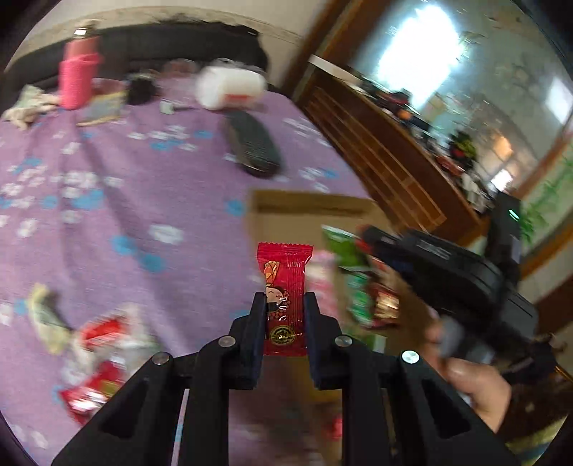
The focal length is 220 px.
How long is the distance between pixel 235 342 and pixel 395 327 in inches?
8.93

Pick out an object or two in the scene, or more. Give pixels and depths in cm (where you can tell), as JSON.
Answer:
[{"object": "red candy wrapper", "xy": [285, 298], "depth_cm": 11.6}, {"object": "pink bottle", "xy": [77, 81]}, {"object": "cardboard box", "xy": [287, 215], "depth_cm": 27.0}]

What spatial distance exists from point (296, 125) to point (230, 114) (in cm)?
17.3

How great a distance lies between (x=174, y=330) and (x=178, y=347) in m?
0.013

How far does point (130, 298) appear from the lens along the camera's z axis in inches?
5.57

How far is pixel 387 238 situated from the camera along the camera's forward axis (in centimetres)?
18.3

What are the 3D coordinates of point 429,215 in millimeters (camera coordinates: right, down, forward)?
(578, -104, 737)

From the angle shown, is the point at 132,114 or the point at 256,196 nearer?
the point at 256,196

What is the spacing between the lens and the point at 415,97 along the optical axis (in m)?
0.786

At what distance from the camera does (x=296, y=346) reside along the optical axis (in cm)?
10.6

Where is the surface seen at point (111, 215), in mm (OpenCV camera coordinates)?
(-164, -25, 159)

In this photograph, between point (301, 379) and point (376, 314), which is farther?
point (376, 314)

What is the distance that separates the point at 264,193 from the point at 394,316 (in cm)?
20.2

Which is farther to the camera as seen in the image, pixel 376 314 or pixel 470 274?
pixel 376 314

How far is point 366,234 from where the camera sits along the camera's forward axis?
0.671ft

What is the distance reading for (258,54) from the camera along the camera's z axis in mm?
1016

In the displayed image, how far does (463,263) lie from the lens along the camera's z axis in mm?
99

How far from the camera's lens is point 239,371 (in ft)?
0.224
